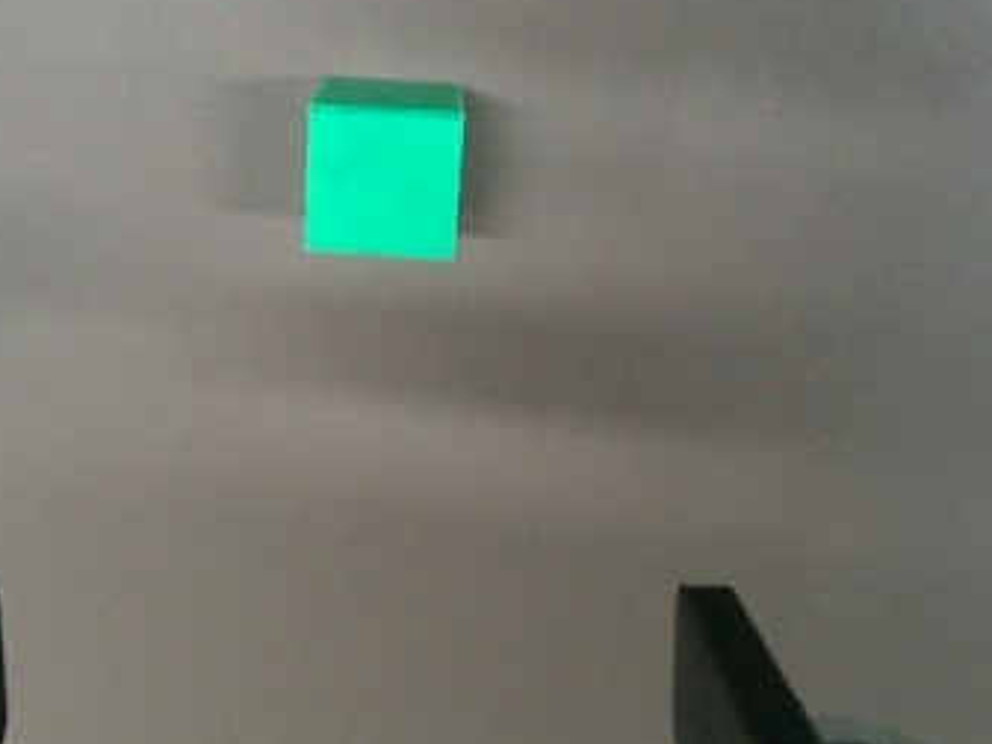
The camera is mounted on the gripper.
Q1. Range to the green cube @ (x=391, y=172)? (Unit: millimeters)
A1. 248 millimeters.

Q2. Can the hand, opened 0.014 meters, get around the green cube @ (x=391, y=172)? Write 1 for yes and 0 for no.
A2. 0

